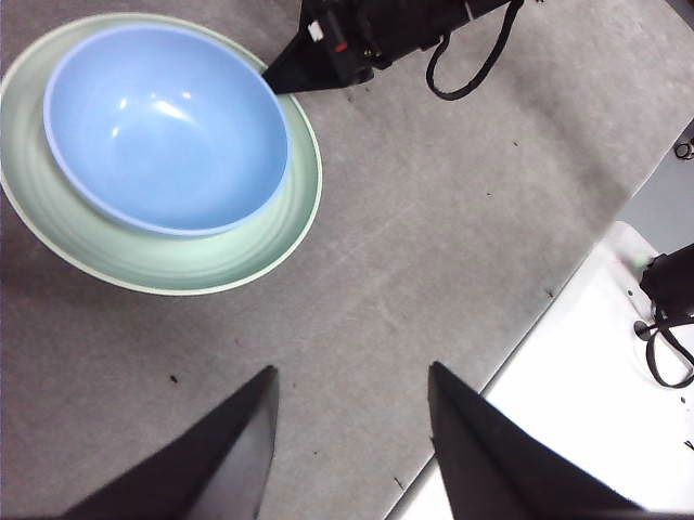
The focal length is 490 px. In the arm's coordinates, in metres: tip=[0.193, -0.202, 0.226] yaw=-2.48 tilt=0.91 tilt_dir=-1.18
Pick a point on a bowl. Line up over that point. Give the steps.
Bowl: pixel (163, 126)
Going straight down, the gripper lands at: (243, 468)
Gap right in the image: about -0.082 m
Gap up in the image: about 0.212 m
Image right, in the arm's axes = (cos(yaw), sin(yaw)) = (cos(-2.48), sin(-2.48)) = (-0.789, -0.614)
Image up, in the arm's axes = (-sin(yaw), cos(yaw)) = (0.614, -0.789)
Move = gap right * image right + gap up * image up = -0.082 * (-0.789, -0.614) + 0.212 * (0.614, -0.789) = (0.195, -0.117) m
Goal = tip + move = (0.193, -0.202) + (0.195, -0.117) = (0.388, -0.319) m
Distance to move = sqrt(0.195^2 + (-0.117)^2) = 0.227 m
Lined up before the move (within 0.02 m)? 0.227 >= 0.02, so no
